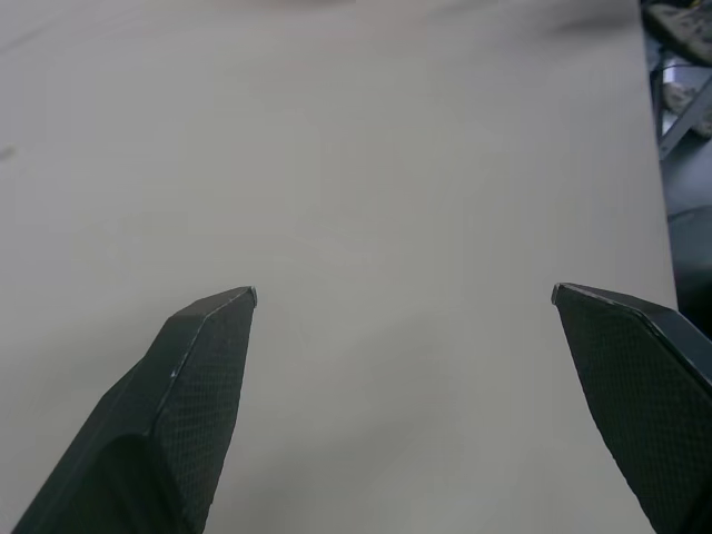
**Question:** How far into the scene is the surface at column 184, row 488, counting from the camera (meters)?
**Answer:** The camera is 0.062 m from the surface at column 184, row 488.

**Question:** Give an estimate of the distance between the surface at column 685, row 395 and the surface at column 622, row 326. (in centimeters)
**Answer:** Straight line: 1.6 cm.

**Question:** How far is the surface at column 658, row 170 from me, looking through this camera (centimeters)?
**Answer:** Looks like 24.7 cm.

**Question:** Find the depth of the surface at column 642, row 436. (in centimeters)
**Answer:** I'd say 7.0 cm.

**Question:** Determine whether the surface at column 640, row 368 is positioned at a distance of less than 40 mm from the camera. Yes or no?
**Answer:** no

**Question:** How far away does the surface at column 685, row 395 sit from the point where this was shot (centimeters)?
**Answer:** About 6.1 cm from the camera.

